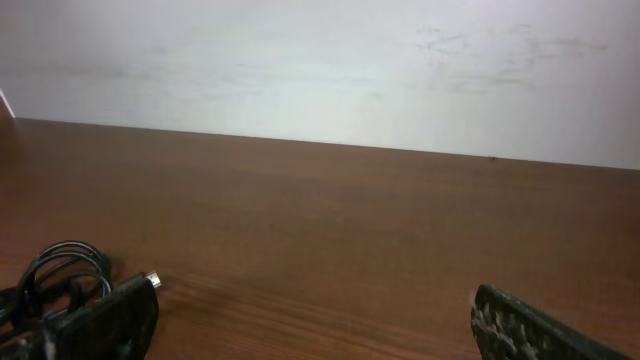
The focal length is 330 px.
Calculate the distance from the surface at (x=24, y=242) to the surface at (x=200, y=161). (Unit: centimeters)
26.8 centimeters.
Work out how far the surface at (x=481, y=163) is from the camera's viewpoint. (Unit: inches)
21.7 inches.
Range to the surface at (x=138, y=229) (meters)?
0.415 meters.
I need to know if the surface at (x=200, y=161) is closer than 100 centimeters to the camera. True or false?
True.
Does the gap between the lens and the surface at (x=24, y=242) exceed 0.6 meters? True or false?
False.
